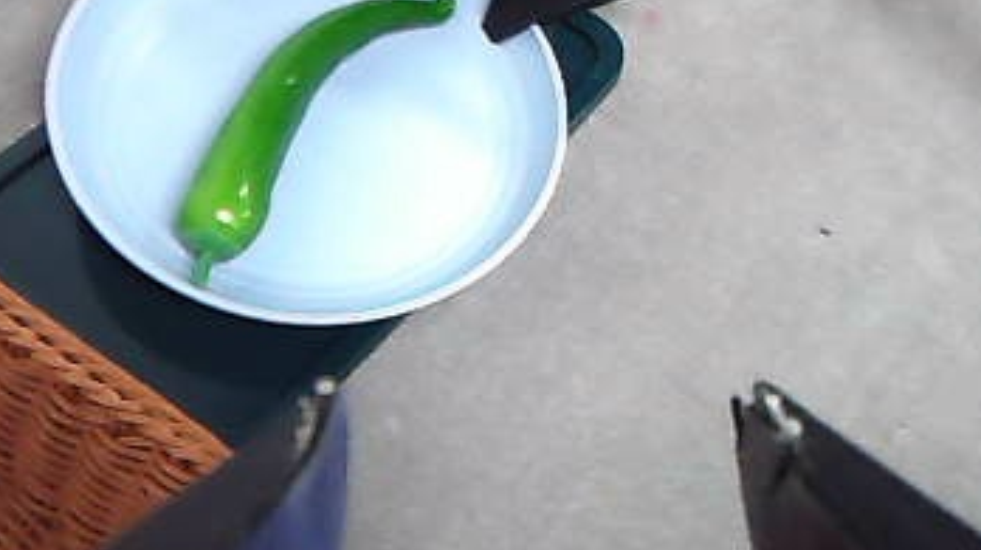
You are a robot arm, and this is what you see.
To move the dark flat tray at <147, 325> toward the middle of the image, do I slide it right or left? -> Right
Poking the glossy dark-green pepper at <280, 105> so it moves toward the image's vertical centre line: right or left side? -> Left
